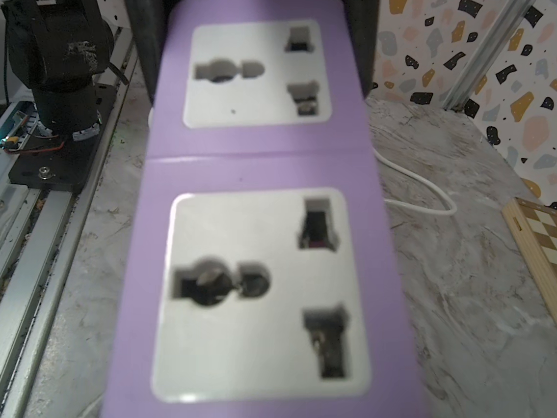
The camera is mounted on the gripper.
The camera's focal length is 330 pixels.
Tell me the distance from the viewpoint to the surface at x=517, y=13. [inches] 27.0 inches
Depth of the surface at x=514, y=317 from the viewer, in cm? 40.0 centimetres
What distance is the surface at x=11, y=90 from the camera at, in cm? 42.2 centimetres
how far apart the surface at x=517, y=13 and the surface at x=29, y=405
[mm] 948 millimetres
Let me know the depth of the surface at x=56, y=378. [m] 0.241 metres
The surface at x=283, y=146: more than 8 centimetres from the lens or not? no
